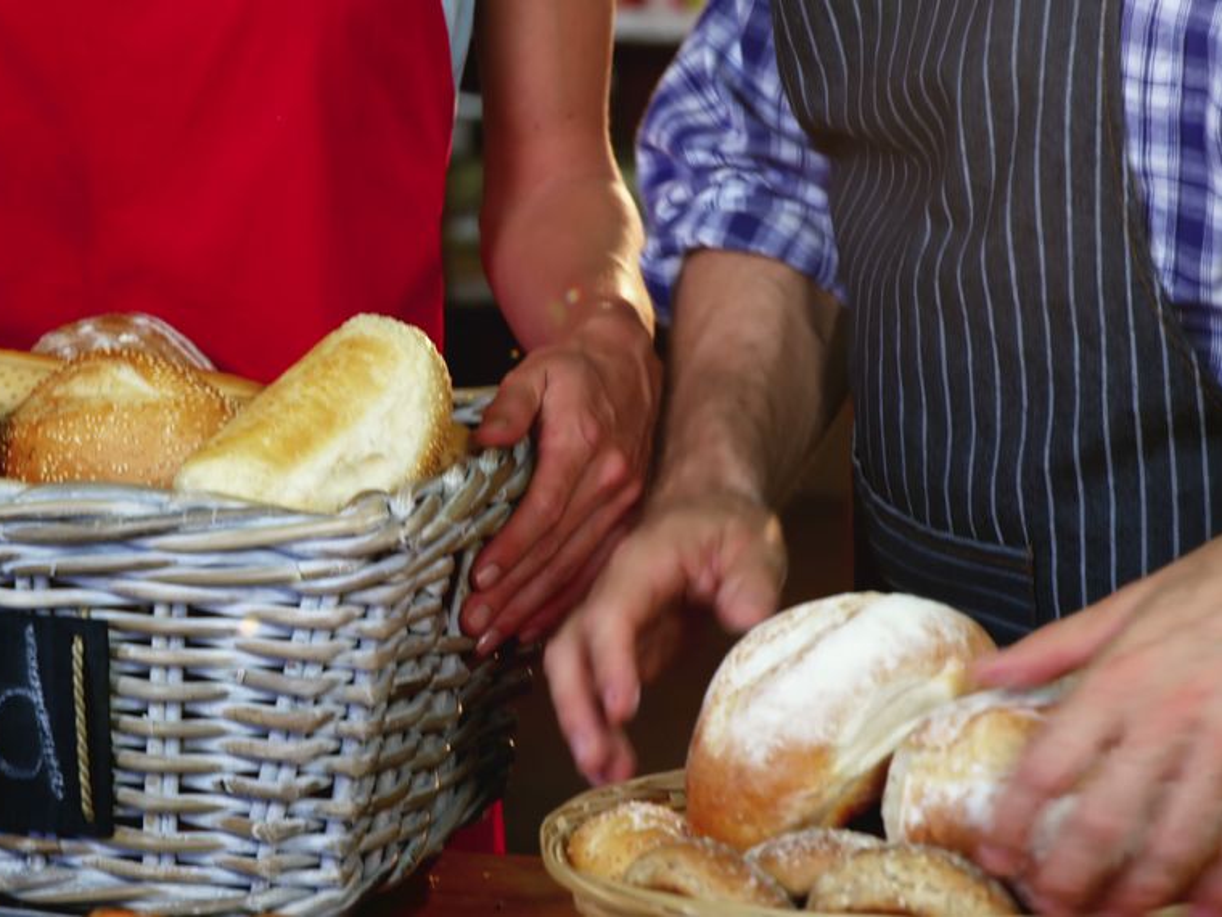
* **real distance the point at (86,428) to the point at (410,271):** 1.8 feet.
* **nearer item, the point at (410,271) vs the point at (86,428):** The point at (86,428).
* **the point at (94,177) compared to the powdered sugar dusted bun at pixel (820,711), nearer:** The powdered sugar dusted bun at pixel (820,711).
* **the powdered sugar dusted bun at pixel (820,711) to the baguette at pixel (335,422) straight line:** 0.9 feet.
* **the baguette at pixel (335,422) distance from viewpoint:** 4.5 feet.
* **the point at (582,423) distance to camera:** 5.0 feet.
